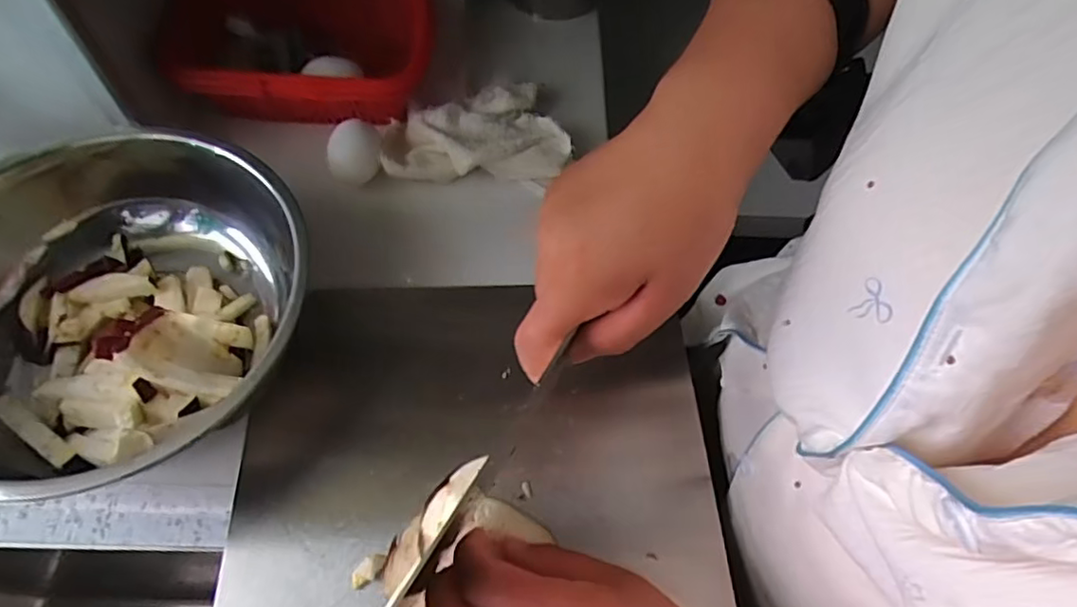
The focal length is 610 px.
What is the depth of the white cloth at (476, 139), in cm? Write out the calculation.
Opposite edges: (382, 131), (573, 154)
True size ≈ 15.9 cm
Size in pixels = √((573 - 382)² + (154 - 131)²) = 192 px
Distance from the camera = focal length · true size / size in pixels = 610 · 15.9 / 192 = 50.5 cm
